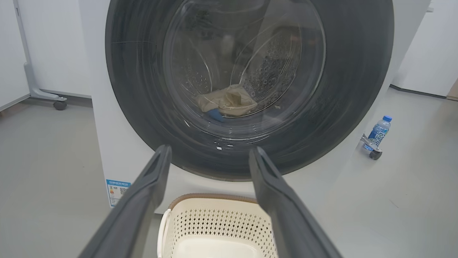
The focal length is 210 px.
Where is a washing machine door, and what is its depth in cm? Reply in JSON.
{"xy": [133, 60], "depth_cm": 35.8}
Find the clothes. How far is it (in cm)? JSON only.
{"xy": [230, 101], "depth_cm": 49.8}
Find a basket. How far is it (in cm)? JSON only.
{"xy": [213, 223], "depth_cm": 54.0}
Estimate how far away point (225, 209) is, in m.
0.526
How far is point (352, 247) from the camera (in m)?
0.576
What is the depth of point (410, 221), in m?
0.677
